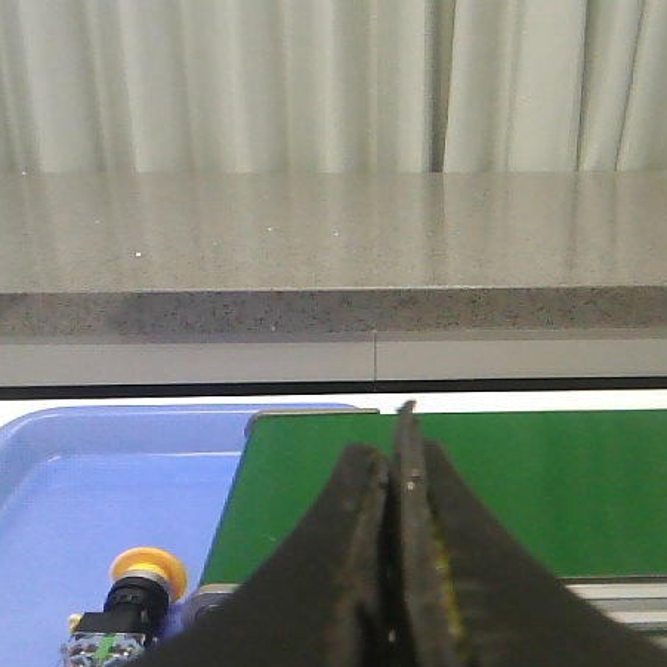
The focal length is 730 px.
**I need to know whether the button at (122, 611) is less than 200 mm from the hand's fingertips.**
no

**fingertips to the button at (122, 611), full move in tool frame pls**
121 mm to the left, then 172 mm down, then 177 mm forward

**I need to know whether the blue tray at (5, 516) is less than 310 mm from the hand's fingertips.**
no

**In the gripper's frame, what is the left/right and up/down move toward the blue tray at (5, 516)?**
225 mm to the left, then 188 mm down

